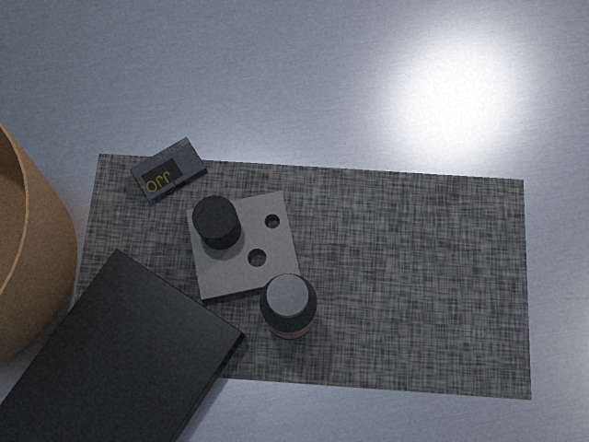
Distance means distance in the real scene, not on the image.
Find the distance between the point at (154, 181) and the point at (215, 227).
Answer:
Approx. 0.100 meters.
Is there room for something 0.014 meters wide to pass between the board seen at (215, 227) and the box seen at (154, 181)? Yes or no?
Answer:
Yes.
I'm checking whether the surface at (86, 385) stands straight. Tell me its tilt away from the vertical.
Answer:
Approx. 90 deg.
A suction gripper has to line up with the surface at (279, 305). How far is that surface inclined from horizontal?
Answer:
Approx. 0 deg.
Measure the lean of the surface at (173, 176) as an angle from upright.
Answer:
Approx. 90 deg.
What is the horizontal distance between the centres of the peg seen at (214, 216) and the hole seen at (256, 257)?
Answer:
Approx. 0.043 meters.
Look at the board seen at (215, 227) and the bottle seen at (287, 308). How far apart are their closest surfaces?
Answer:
Approx. 0.005 meters.
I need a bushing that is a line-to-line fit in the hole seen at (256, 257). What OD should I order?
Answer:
Approx. 0.017 meters.
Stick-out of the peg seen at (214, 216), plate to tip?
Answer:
Approx. 0.045 meters.
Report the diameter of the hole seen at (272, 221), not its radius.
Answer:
Approx. 0.014 meters.
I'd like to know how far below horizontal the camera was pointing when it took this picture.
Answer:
Approx. 74 deg.
